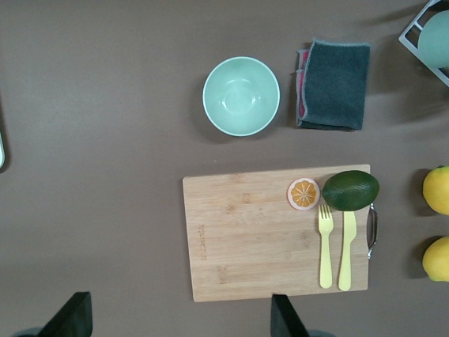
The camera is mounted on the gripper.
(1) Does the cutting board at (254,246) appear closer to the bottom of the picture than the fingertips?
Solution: no
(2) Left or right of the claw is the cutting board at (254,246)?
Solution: right
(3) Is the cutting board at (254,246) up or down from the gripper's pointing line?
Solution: down
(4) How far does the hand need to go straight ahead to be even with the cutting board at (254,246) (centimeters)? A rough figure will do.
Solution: 38 cm
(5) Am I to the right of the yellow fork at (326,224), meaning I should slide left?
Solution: no
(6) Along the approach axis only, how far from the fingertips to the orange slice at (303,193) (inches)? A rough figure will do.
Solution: 15 in
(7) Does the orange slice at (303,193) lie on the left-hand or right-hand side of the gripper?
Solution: right
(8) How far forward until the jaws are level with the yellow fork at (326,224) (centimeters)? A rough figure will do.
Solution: 37 cm
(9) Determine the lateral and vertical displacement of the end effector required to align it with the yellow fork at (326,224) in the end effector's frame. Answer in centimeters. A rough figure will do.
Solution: right by 23 cm and down by 4 cm
